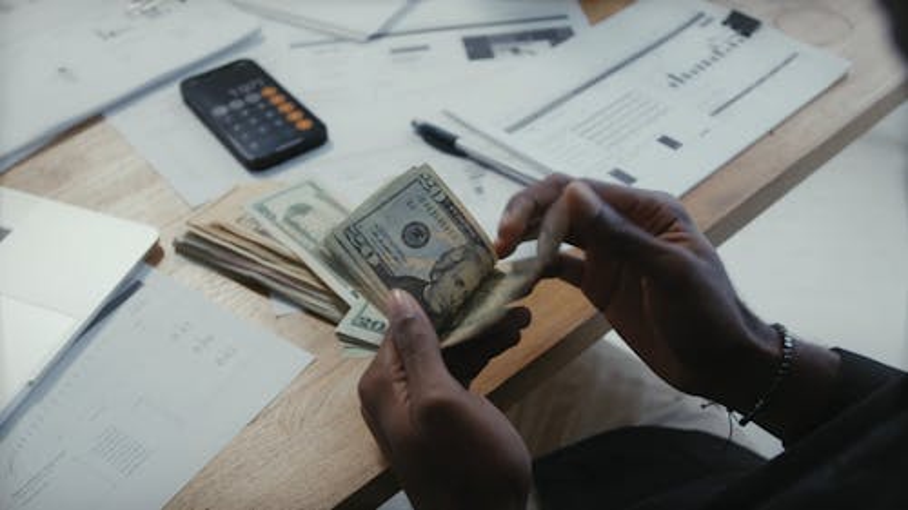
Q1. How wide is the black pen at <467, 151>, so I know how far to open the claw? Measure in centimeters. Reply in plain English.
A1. Roughly 1.0 cm.

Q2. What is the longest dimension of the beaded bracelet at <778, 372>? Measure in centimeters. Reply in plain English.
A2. Somewhere around 6.8 cm.

